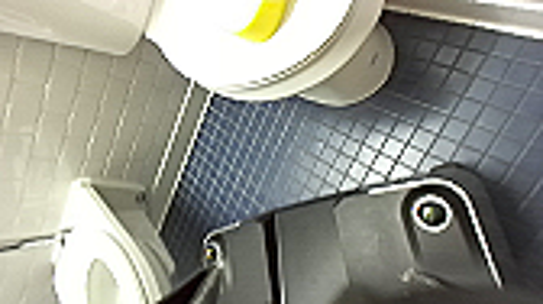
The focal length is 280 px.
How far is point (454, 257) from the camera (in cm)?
44.5
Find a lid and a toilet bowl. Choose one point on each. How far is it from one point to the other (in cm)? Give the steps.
Lid: pixel (224, 59), depth ≈ 53.5 cm
Toilet bowl: pixel (111, 260), depth ≈ 82.9 cm
Offset in the image plane ≈ 61.9 cm
Depth offset = 82.9 - 53.5 = 29.4 cm
Distance = sqrt(offset in the image plane^2 + depth offset^2) = sqrt(61.9^2 + 29.4^2) = 68.5 cm
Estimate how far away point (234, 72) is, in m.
0.518
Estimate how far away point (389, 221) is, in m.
0.500
